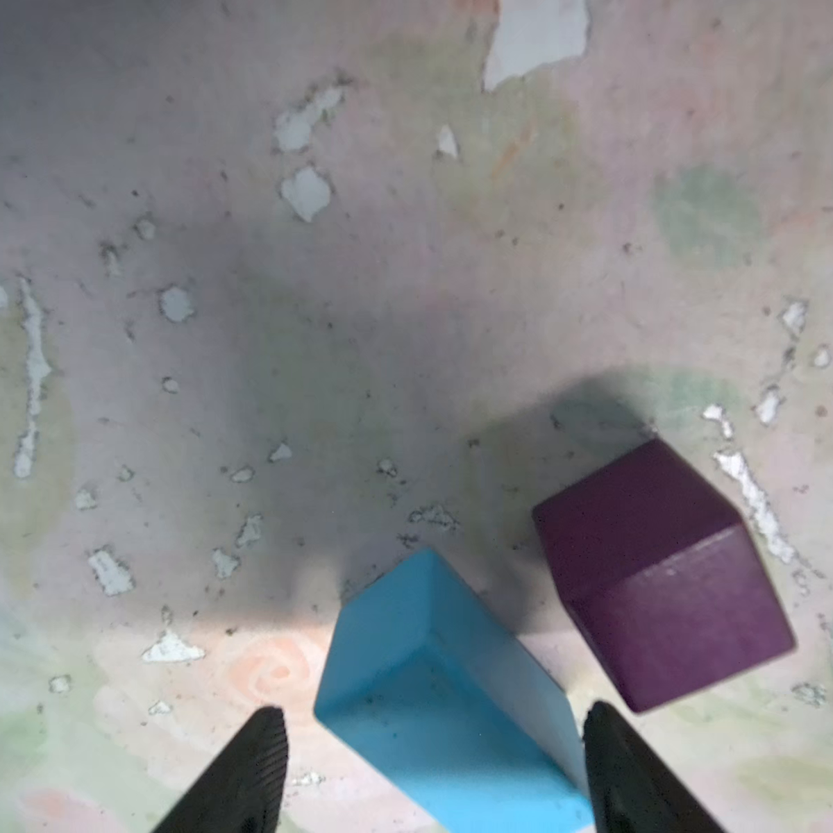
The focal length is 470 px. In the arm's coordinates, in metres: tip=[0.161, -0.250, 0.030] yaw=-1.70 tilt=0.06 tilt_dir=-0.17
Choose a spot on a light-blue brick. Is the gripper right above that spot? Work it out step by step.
Light-blue brick: at (457, 736)
Where the gripper would land: (436, 702)
Gap right in the image: about 0.005 m
Gap up in the image: about 0.004 m
Image right, in the arm's axes = (cos(yaw), sin(yaw)) = (cos(-1.70), sin(-1.70)) = (-0.129, -0.992)
Image up, in the arm's axes = (-sin(yaw), cos(yaw)) = (0.992, -0.129)
Move = gap right * image right + gap up * image up = 0.005 * (-0.129, -0.992) + 0.004 * (0.992, -0.129) = (0.003, -0.005) m
Target = tip + move = (0.161, -0.250) + (0.003, -0.005) = (0.164, -0.255) m
Distance to move = sqrt(0.003^2 + (-0.005)^2) = 0.006 m
Lined up (within 0.02 m)? 0.006 < 0.02, so yes
